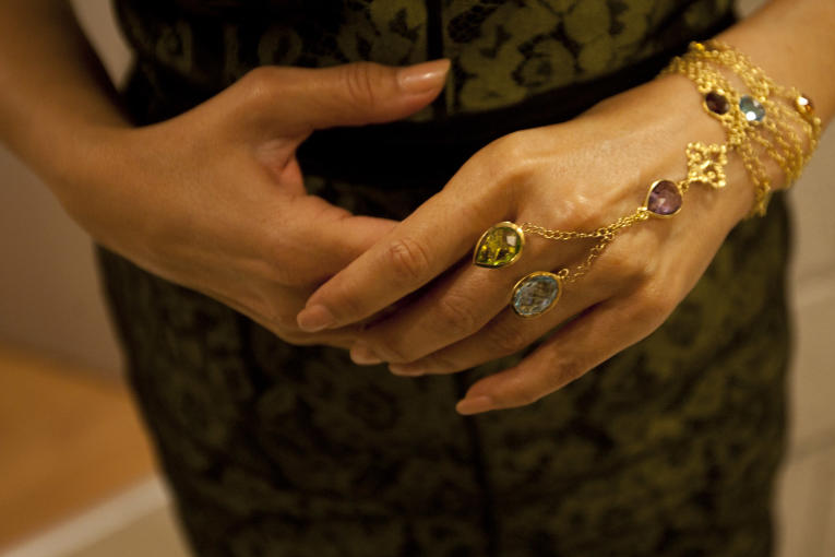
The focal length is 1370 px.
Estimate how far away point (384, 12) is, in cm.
48.4
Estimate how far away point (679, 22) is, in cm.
52.8
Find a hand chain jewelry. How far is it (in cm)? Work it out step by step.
Pixel: (699, 166)
Edges: (512, 294), (794, 91)
Size in pixels = √((794 − 512)² + (294 − 91)²) = 347 px
True size ≈ 12.5 cm
Depth = focal length × true size ÷ size in pixels = 1370 × 12.5 ÷ 347 = 49.4 cm
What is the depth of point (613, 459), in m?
0.601
